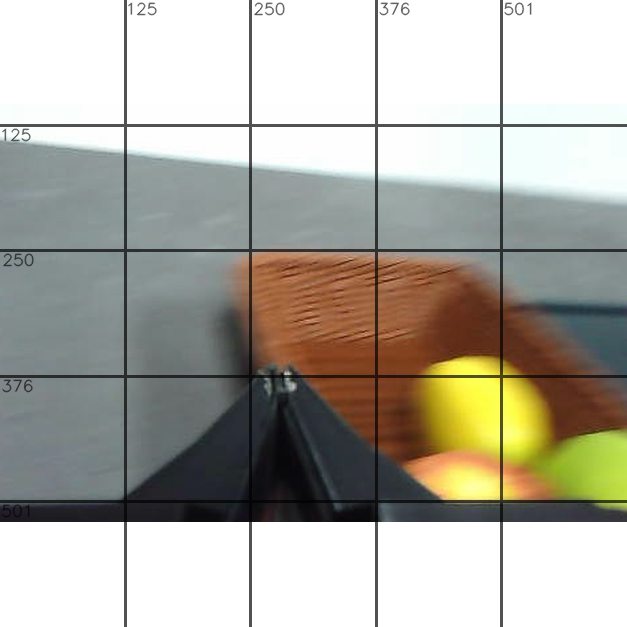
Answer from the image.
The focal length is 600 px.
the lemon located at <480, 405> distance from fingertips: 8.0 in
